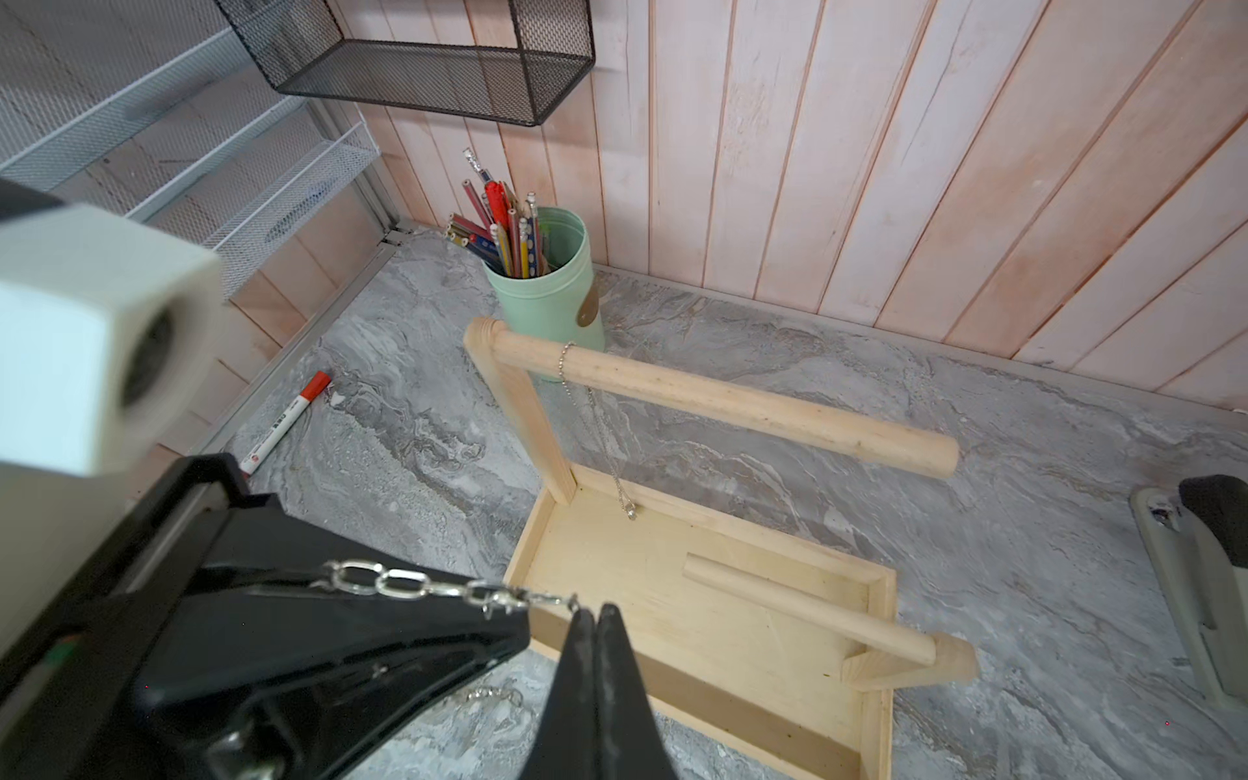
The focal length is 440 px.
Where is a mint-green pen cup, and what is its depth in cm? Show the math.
Pixel: (548, 304)
Opposite edges: (495, 291), (593, 275)
Size in pixels = sqrt((593 - 495)^2 + (291 - 275)^2) = 99 px
Real size: about 9.8 cm
Distance from the camera = focal length * real size / size in pixels = 440 * 9.8 / 99 = 43.6 cm
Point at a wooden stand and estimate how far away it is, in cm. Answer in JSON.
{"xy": [773, 648], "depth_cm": 36.2}
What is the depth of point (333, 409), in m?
0.563
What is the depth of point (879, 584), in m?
0.357
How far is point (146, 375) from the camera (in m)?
0.068
